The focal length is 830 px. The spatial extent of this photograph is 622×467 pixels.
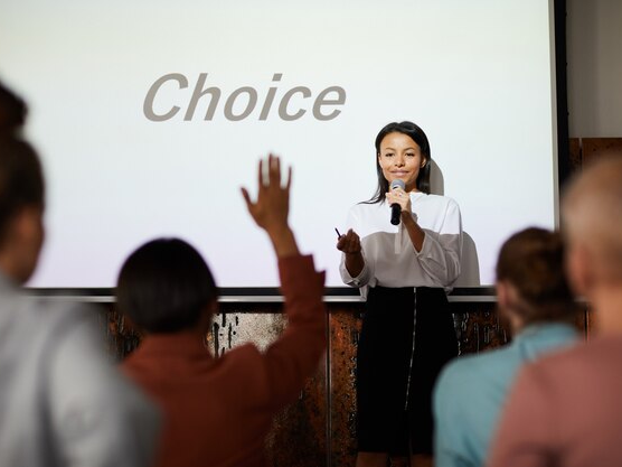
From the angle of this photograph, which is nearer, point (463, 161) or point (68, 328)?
point (68, 328)

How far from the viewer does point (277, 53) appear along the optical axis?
3647 mm

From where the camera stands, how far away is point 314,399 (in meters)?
3.61

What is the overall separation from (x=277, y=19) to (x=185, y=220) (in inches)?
38.3

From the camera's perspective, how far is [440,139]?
355 cm

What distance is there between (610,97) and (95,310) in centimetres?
253

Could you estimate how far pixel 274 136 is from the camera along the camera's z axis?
3.62 meters

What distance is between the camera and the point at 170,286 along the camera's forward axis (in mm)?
1390

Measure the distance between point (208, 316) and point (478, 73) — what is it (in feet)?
8.09

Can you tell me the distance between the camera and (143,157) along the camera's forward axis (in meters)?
3.69

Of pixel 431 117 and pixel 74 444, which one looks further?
pixel 431 117

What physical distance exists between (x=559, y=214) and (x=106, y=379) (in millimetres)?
3035

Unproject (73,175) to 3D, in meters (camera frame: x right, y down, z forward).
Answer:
(-1.06, -0.26, 3.73)

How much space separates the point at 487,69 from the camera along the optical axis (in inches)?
140

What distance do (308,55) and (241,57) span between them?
30 centimetres

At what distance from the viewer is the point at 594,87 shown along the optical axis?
3831 millimetres

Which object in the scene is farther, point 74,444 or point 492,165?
point 492,165

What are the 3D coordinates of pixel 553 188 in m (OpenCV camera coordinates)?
(1.02, -0.19, 3.49)

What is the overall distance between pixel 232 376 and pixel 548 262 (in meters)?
0.57

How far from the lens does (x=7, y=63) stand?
3.80 meters

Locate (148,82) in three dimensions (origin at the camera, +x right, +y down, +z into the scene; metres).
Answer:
(-0.72, -0.67, 3.71)
